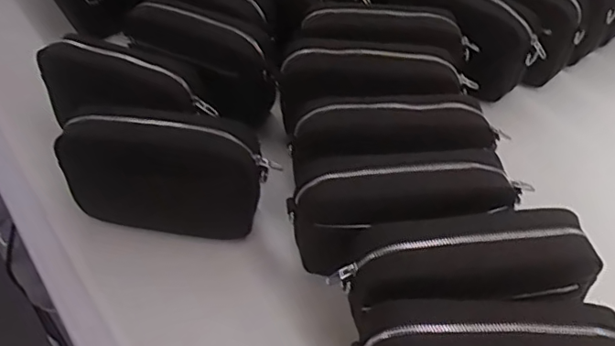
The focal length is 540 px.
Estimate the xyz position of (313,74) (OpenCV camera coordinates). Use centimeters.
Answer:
(0.6, -10.4, 57.3)

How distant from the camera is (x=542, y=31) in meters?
0.665

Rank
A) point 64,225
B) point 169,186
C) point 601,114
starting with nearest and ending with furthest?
point 169,186 < point 64,225 < point 601,114

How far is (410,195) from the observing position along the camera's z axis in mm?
458

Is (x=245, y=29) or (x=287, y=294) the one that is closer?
(x=287, y=294)

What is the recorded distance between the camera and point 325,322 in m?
0.516

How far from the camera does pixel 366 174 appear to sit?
46.7 centimetres

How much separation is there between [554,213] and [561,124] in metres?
0.295

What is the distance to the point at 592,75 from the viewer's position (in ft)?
2.411

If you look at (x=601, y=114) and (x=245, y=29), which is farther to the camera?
(x=601, y=114)

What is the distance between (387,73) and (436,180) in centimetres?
15.4

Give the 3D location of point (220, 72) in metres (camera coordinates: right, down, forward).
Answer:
(-0.095, -0.109, 0.590)

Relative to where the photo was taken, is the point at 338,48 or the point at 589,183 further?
the point at 589,183

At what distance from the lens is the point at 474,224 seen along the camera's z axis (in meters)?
0.430

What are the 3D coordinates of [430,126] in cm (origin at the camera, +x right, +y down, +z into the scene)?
(11.7, -4.4, 51.9)

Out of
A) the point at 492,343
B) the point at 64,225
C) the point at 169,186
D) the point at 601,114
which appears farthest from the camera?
the point at 601,114

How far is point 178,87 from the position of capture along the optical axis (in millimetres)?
556

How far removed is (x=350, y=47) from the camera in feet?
1.880

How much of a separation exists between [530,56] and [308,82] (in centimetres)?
27.6

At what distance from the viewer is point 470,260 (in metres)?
0.418

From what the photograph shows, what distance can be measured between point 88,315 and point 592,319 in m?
0.449

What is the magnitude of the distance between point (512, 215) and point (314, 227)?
0.532 feet

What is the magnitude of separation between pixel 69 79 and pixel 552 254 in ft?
1.605
